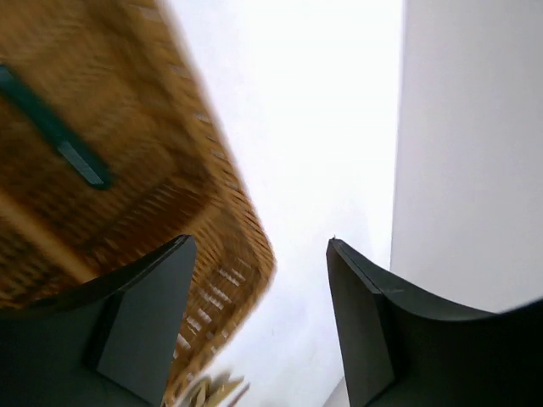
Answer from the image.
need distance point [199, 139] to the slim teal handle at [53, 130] About 0.079 m, straight-line.
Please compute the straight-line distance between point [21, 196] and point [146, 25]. I get 0.117 m.
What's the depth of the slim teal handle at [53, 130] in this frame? Somewhere near 0.179 m.
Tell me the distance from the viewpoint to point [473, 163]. Around 0.483 m.
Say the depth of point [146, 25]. Somewhere near 0.147 m.
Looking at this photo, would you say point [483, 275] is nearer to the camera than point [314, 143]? no
